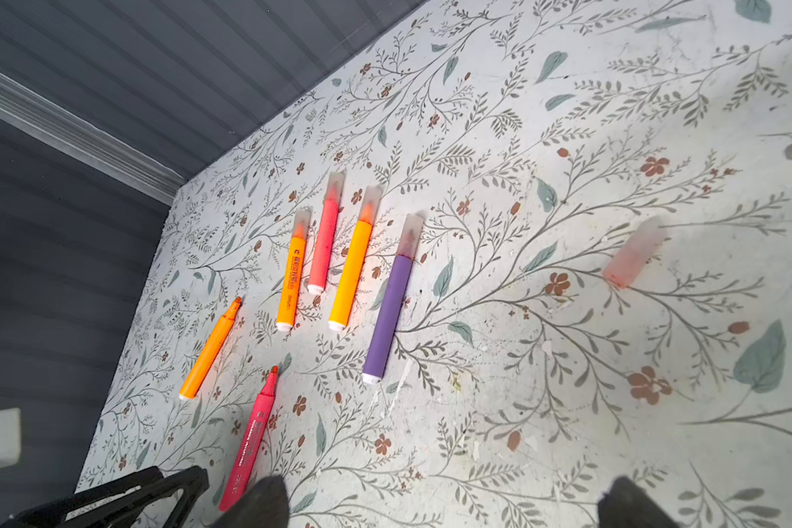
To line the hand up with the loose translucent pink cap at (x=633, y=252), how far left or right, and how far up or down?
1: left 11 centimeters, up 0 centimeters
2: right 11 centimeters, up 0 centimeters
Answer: 2
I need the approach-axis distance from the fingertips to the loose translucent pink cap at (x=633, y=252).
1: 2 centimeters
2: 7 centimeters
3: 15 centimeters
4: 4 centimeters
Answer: 3
